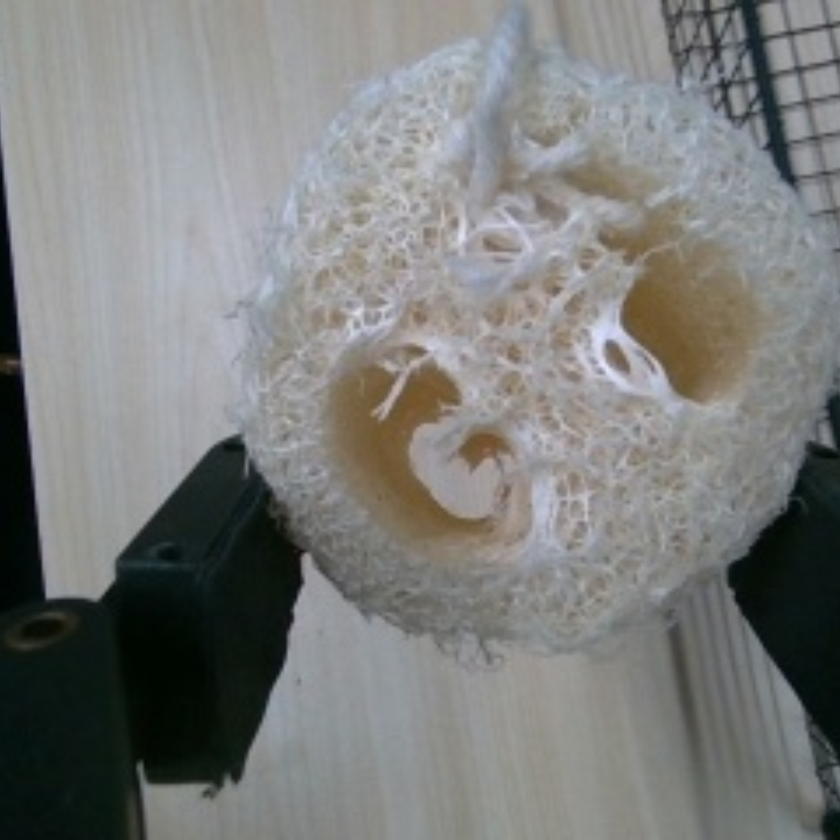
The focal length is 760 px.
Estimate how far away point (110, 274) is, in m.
0.271
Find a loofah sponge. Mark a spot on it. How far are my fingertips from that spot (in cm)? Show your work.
Where the fingertips would meet: pixel (503, 464), depth ≈ 11.2 cm
Loofah sponge: pixel (540, 355), depth ≈ 7.3 cm
Forward = object depth − fingertip depth = 7.3 − 11.2 = -3.9 cm
Right of the fingertips ≈ 0.1 cm
Down from the fingertips ≈ -1.3 cm
Total distance = √(forward² + right² + down²) = √((-3.9)² + 0.1² + (-1.3)²) = 4.1 cm
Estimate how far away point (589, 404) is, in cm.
7.3
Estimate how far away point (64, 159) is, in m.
0.278
